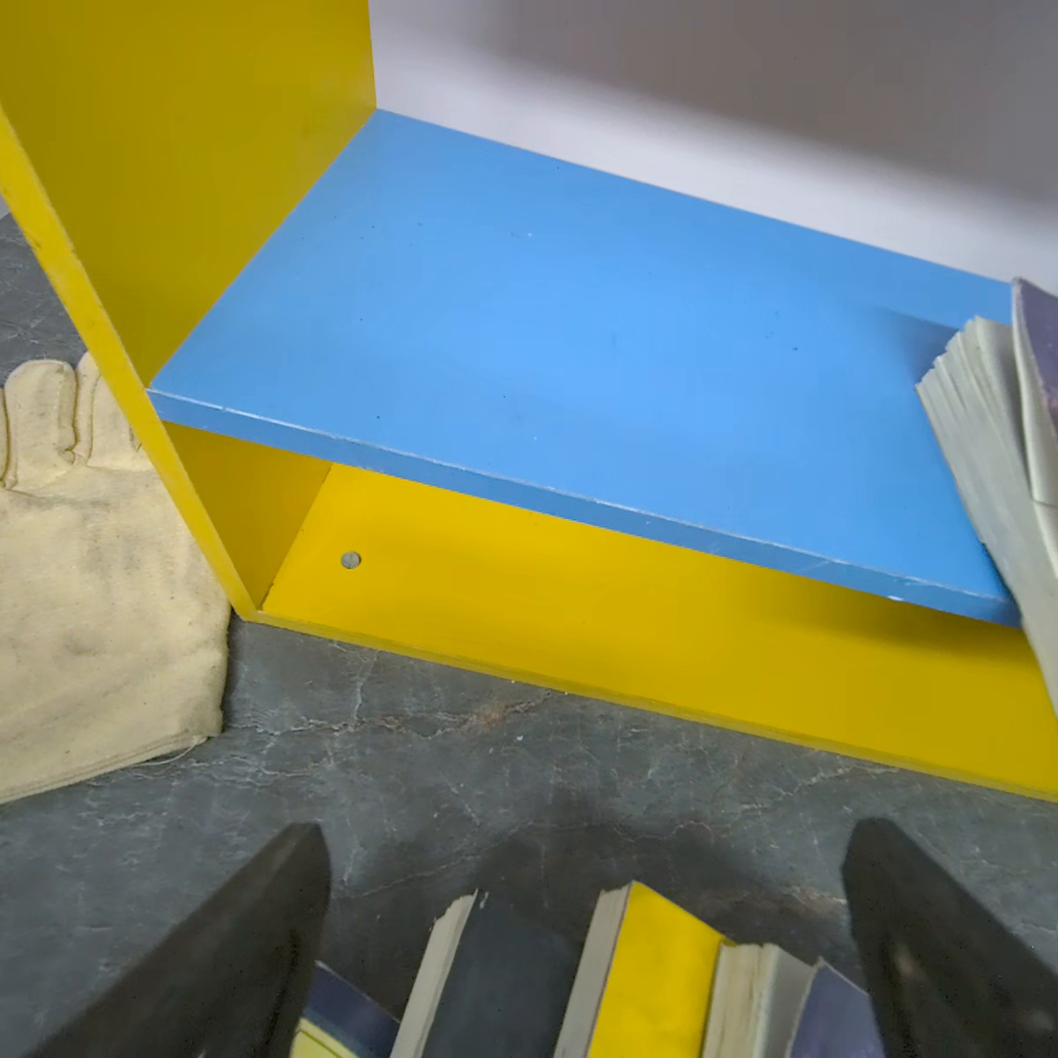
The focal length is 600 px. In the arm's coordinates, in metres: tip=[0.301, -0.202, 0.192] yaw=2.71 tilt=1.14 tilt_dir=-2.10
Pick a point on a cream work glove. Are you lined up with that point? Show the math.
Cream work glove: pixel (44, 666)
Spot straight below the gripper: (492, 940)
Error right in the image ≈ -0.197 m
Error up in the image ≈ 0.098 m
Image right, in the arm's axes = (cos(yaw), sin(yaw)) = (cos(2.71), sin(2.71)) = (-0.908, 0.418)
Image up, in the arm's axes = (-sin(yaw), cos(yaw)) = (-0.418, -0.908)
Move = error right * image right + error up * image up = -0.197 * (-0.908, 0.418) + 0.098 * (-0.418, -0.908) = (0.138, -0.171) m
Goal = tip + move = (0.301, -0.202) + (0.138, -0.171) = (0.439, -0.373) m
Distance to move = sqrt(0.138^2 + (-0.171)^2) = 0.220 m
Lined up (within 0.02 m)? 0.220 >= 0.02, so no
